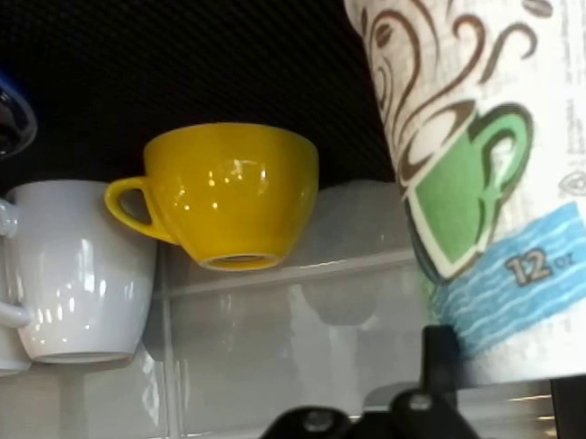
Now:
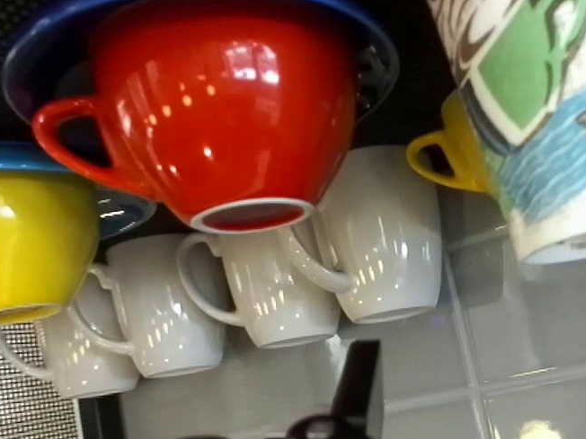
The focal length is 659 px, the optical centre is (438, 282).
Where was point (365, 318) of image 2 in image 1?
[46, 357]
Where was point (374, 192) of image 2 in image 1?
[73, 227]
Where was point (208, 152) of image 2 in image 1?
out of view
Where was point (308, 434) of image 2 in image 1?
on the gripper
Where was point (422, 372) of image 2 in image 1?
[124, 419]
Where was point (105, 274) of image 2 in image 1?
out of view
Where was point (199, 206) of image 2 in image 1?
out of view
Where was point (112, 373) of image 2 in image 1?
out of view
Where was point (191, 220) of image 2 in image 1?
out of view
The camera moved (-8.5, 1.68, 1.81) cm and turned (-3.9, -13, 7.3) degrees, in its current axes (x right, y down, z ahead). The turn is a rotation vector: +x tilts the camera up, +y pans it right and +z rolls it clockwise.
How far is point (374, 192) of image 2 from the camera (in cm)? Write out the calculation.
Match in image 1: (73, 227)
Lens distortion: small
Without the rotation = (73, 227) rotated by (3.9, 13, -7.3) degrees = (241, 223)
Shift in x = 241 - 374 = -133 px
Pixels from centre = 241 - 438 = -197 px
Depth = (focal length · move right - pixels from centre · move ahead) / shift = (659 · (-8.5) - (-197) · 1.81) / (-133) = (-5601.5 - (-356.57)) / (-133) = -5244.93 / (-133) = 39.4 cm
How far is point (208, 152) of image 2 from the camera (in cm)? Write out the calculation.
Match in image 1: out of view, so can't triangulate
Depth ≈ 21.2 cm
